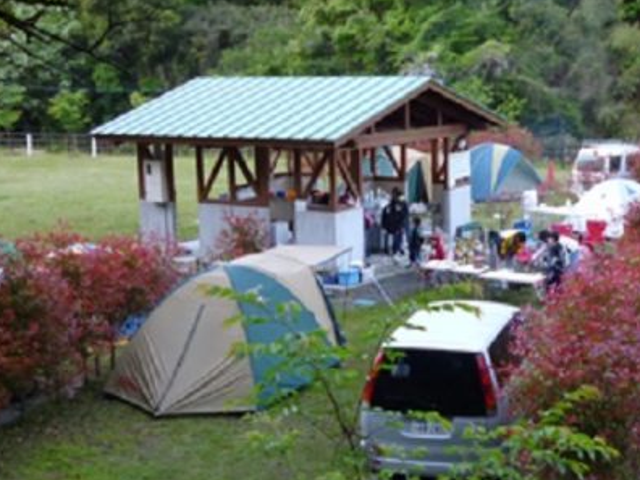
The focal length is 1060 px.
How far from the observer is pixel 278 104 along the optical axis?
56.5 feet

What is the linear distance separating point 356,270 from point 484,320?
614 cm

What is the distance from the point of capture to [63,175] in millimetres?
32944

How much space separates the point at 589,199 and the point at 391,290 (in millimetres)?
7131

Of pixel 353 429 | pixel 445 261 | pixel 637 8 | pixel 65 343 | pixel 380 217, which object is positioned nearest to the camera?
pixel 353 429

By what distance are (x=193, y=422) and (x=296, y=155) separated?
24.2 feet

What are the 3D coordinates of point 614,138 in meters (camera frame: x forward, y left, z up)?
(42.45, -11.97, 4.14)

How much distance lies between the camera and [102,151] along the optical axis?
136 feet

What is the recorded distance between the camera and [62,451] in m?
9.43

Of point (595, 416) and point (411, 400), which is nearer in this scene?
point (595, 416)

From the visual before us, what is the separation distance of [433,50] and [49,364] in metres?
35.1

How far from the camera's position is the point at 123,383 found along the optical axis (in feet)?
35.4

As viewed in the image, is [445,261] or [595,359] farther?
[445,261]

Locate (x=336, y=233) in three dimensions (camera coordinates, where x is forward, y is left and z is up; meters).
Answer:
(16.11, -0.26, 0.10)

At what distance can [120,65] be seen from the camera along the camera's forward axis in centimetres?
445

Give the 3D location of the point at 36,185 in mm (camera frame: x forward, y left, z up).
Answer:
(30377, 7879, 1527)

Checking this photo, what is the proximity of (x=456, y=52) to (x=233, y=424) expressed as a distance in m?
37.3

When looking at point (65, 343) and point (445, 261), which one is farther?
point (445, 261)

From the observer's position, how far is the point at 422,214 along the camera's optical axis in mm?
19330

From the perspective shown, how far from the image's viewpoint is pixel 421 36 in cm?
4474

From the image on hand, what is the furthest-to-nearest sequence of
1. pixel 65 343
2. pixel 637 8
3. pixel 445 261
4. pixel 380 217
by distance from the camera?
pixel 637 8 > pixel 380 217 > pixel 445 261 > pixel 65 343

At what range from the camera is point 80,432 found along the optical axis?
9949 mm

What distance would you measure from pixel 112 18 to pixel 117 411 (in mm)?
6785
